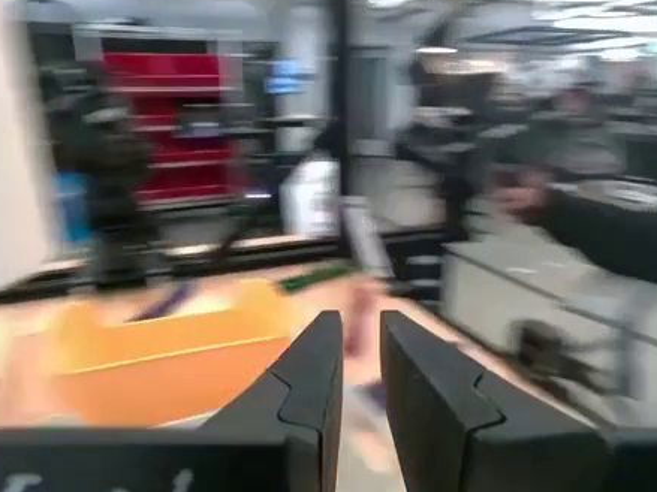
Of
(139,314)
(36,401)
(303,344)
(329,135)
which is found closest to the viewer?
(303,344)

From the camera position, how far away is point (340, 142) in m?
0.79

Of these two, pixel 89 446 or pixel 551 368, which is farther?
pixel 551 368

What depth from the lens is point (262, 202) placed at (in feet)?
2.54

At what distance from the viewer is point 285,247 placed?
85.1cm

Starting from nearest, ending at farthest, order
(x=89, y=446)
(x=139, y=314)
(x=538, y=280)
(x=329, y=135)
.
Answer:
1. (x=89, y=446)
2. (x=139, y=314)
3. (x=329, y=135)
4. (x=538, y=280)

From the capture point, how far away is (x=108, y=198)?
667 millimetres

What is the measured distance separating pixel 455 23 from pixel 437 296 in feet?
15.53

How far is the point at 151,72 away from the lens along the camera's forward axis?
3.94 meters

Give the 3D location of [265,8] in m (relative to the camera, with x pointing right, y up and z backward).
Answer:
(-0.583, 2.200, -4.471)

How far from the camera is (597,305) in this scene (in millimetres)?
2726

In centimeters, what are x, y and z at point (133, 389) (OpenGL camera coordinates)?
(-14.6, -10.7, -35.7)

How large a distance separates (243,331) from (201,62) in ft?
13.02

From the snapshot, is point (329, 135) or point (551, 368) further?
point (329, 135)

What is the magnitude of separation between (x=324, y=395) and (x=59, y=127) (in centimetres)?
53.2

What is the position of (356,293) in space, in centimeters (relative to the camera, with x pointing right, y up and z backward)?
(3.8, -6.5, -65.5)

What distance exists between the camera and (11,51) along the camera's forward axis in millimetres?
259

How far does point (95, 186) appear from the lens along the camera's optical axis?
0.65 meters

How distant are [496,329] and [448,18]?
145.52 inches

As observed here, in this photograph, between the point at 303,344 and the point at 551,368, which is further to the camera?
the point at 551,368

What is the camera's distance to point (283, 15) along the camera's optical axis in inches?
179.08

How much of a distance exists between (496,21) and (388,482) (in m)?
5.26
